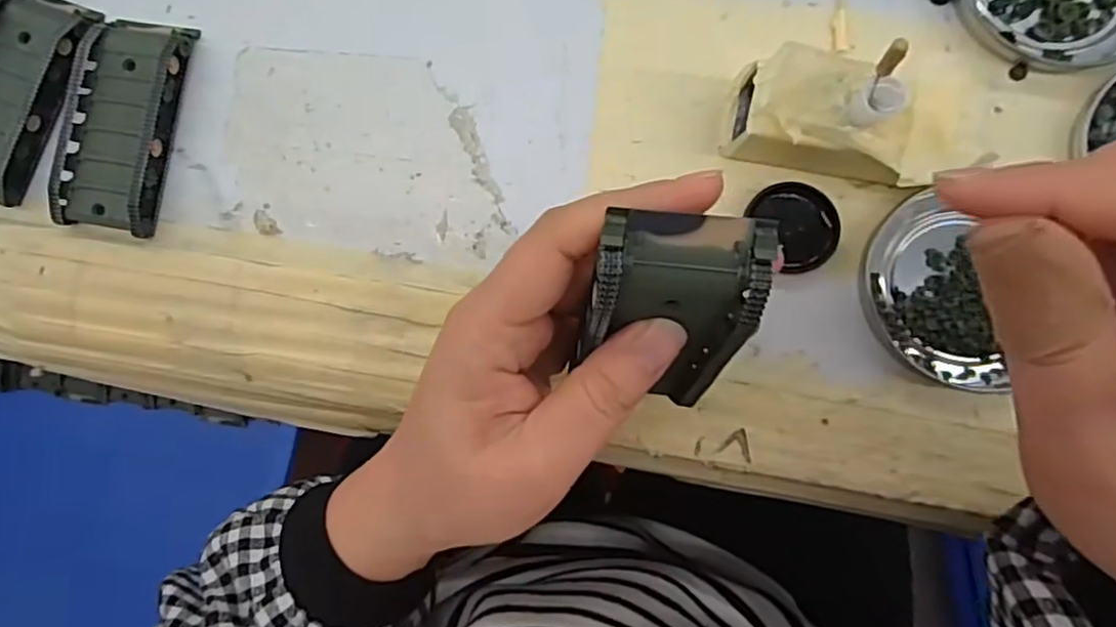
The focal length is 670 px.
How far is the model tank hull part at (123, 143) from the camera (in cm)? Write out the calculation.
Endpoints: (140, 22), (96, 226)
True size ≈ 9.3 cm
Size in the image = √((140 − 96)² + (226 − 22)²) = 209 px
Depth = focal length × true size ÷ size in the image = 670 × 9.3 ÷ 209 = 29.8 cm
